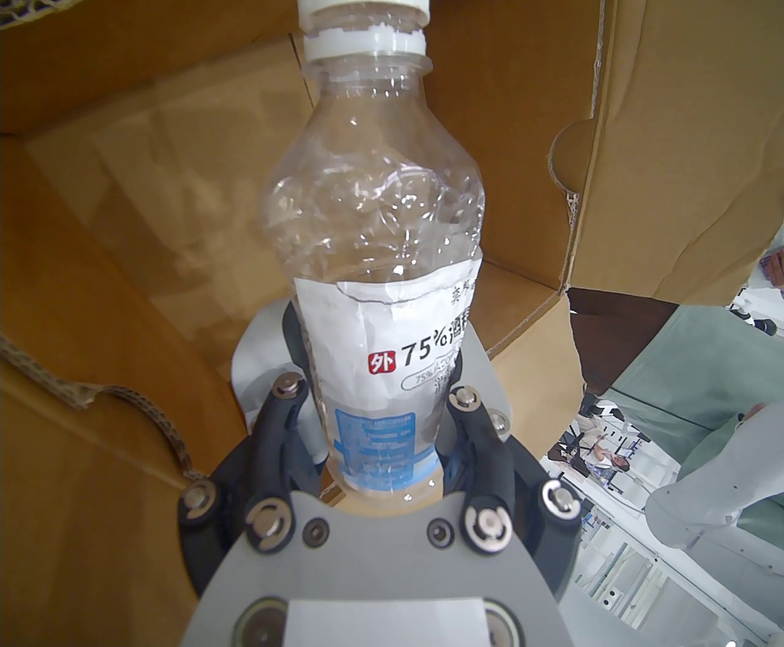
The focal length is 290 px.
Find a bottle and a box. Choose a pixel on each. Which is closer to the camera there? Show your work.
Bottle: at (374, 203), depth ≈ 6.5 cm
Box: at (145, 122), depth ≈ 16.7 cm
Comparison: 6.5 < 16.7
Closer to the camera: bottle
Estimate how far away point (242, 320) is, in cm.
26.0
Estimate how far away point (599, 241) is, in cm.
20.7
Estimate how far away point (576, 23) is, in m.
0.138
